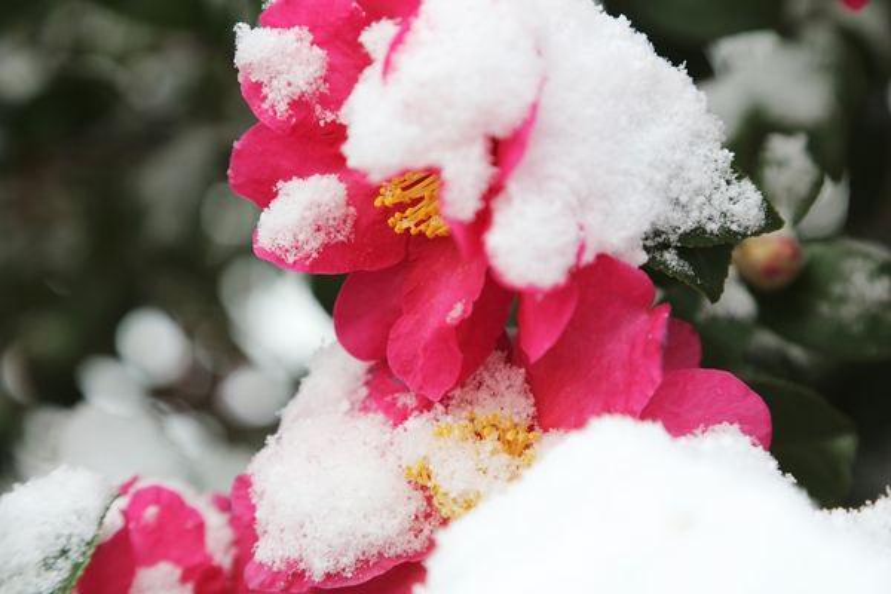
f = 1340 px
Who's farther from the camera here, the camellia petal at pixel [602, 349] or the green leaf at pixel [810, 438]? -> the green leaf
